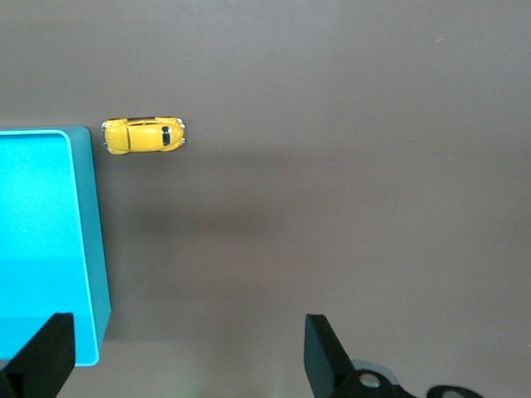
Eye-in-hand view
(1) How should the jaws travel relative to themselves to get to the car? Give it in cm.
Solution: 8.3 centimeters to the left, 8.3 centimeters up and 35.3 centimeters forward from the fingertips.
